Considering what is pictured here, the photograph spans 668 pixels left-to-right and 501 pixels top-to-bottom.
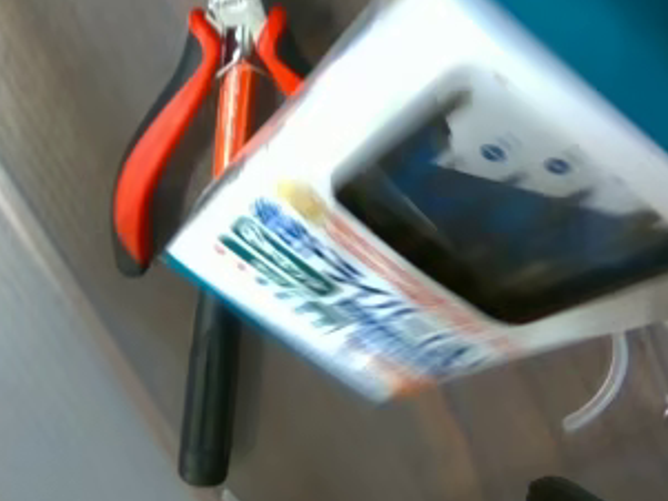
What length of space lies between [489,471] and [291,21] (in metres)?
0.167

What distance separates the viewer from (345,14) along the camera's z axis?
21.1 centimetres

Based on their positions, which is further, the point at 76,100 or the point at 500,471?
the point at 500,471

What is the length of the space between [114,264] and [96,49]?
2.68 inches

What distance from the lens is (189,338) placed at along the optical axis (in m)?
0.239

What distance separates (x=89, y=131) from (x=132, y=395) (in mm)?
93

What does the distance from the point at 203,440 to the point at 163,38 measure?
0.128 m

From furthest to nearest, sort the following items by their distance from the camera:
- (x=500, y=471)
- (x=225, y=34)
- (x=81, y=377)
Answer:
(x=500, y=471), (x=81, y=377), (x=225, y=34)

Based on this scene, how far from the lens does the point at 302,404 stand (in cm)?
24.9

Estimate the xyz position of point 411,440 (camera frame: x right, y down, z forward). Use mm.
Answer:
(26, 66, 256)

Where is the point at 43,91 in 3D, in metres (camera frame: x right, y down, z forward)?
(-0.089, -0.049, 0.211)

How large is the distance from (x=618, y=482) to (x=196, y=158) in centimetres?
18.4

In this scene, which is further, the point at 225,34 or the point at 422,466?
the point at 422,466

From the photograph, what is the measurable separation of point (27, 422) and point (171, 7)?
15.2 cm

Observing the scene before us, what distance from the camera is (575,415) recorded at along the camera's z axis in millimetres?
258

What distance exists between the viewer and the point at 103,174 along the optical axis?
22.0 centimetres

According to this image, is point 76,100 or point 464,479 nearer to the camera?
point 76,100

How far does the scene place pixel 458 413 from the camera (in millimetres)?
254

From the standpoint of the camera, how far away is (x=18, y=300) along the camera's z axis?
230 mm

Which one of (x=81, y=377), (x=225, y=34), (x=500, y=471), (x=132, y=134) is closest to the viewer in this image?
(x=225, y=34)

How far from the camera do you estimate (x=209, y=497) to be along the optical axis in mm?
259

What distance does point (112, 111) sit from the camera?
214 millimetres

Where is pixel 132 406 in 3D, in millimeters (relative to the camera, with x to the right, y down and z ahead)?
(-71, 55, 245)
